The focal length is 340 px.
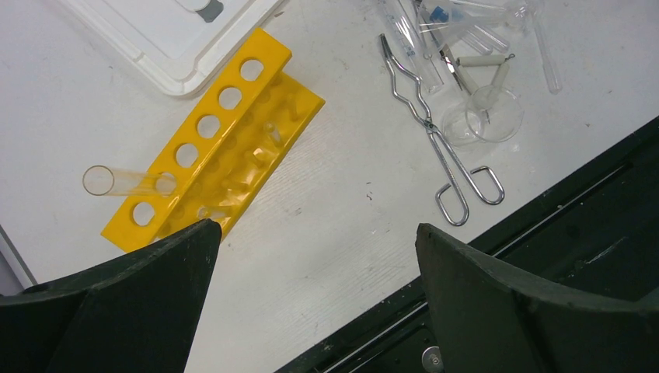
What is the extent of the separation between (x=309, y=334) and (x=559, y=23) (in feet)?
1.561

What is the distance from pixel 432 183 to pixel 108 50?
0.404 m

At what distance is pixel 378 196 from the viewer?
389 millimetres

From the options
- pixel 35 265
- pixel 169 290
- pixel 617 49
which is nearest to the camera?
pixel 169 290

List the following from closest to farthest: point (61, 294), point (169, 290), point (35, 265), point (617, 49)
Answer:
point (61, 294), point (169, 290), point (35, 265), point (617, 49)

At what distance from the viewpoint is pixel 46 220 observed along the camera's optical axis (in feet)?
1.226

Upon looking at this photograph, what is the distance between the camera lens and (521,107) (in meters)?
0.399

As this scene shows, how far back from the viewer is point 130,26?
38.1 centimetres

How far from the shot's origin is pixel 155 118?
0.382 meters

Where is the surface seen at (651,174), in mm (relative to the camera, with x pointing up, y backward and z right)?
(20, -402, 392)

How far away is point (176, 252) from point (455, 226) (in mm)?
348

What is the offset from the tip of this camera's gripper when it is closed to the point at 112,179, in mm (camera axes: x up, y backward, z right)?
(23, -44, -120)

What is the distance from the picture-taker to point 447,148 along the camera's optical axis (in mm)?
393

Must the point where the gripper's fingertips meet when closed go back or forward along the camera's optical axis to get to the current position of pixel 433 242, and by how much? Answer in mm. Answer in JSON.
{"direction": "back", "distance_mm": 26}

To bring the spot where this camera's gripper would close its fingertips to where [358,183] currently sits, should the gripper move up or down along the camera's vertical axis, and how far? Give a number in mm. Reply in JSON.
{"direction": "up", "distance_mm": 26}

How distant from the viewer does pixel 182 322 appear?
113 millimetres

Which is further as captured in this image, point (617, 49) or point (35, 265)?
point (617, 49)

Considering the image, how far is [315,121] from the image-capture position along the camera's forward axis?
389 millimetres

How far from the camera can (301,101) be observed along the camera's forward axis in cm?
37.7

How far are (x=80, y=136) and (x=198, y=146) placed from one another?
19.0 cm

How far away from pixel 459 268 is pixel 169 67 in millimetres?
391

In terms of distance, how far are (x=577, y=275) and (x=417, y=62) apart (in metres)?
0.314

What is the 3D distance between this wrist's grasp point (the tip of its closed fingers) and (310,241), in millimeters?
239

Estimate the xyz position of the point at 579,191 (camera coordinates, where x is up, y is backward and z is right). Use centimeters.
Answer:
(-0.1, -40.0, 30.3)

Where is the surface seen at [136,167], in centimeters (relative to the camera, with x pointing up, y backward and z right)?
(2.6, -38.0, -21.7)

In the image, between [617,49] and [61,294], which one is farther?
[617,49]

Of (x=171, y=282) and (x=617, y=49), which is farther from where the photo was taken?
(x=617, y=49)
